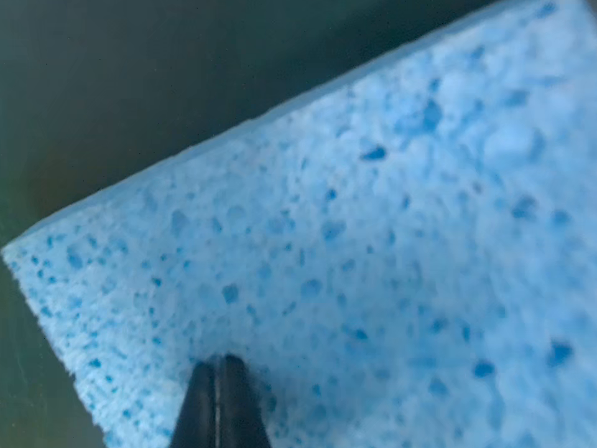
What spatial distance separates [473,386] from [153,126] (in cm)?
7.4

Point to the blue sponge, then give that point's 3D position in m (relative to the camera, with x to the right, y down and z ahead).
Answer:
(416,253), at (0.018, 0.004, 0.077)

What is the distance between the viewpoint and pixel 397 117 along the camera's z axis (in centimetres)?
6.7

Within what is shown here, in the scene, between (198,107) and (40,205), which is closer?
(198,107)

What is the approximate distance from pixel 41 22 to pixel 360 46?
0.071 meters

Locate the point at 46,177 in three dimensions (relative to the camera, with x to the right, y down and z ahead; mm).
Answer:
(-65, -11, 98)

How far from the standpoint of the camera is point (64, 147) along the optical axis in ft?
0.305

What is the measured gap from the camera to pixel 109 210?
3.28 inches

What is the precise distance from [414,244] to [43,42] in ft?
0.285

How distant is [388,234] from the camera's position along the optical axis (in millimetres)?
76

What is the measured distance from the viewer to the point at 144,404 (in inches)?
4.05

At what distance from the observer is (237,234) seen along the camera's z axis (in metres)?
0.081

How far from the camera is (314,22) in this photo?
0.072 m

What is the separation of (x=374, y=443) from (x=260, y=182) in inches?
2.08

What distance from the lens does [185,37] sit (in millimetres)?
77

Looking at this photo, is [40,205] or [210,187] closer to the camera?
[210,187]

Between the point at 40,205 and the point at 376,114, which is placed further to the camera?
the point at 40,205

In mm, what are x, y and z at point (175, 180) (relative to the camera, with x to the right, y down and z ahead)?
(-24, -8, 78)
